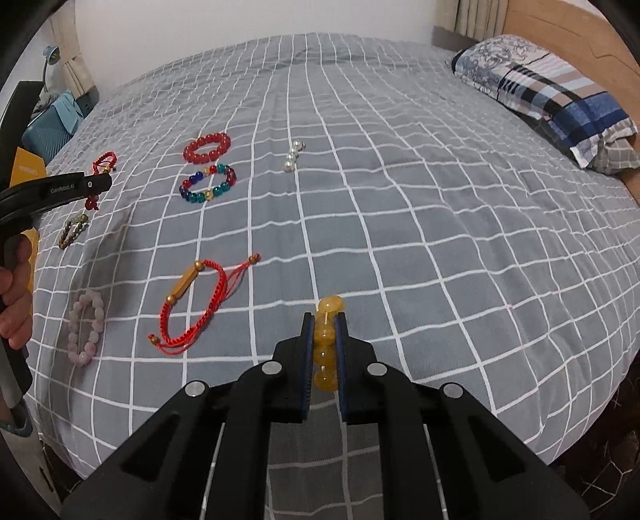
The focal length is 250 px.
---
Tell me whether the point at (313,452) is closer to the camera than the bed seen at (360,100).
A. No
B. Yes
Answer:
B
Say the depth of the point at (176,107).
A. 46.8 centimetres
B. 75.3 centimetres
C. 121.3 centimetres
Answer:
A
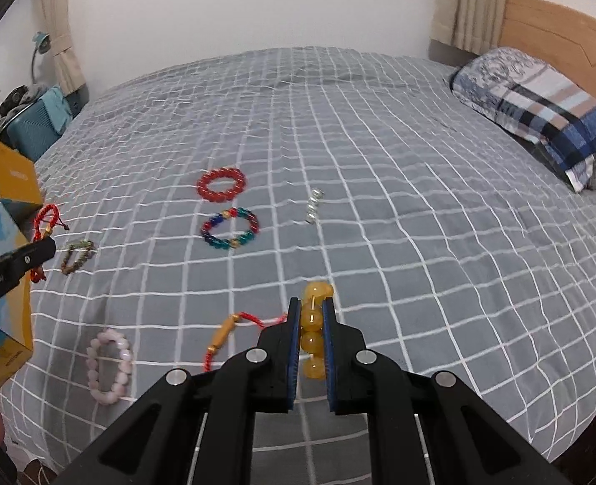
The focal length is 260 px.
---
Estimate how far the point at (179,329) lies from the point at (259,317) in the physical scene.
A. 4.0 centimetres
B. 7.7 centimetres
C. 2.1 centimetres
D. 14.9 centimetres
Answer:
B
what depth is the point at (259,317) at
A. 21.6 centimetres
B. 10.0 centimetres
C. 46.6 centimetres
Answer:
A
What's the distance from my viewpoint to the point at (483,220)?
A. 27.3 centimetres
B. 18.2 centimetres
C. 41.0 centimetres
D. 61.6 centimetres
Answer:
A
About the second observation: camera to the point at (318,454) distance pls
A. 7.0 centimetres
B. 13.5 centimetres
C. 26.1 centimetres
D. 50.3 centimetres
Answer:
B
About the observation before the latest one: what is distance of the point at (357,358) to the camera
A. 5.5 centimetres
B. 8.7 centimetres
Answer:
B
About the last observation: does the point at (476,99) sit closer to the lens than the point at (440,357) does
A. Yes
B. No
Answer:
B
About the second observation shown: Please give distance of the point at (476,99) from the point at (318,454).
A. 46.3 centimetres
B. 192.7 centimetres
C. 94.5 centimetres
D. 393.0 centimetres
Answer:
C
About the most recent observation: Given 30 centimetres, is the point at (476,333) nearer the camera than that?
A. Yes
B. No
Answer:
A
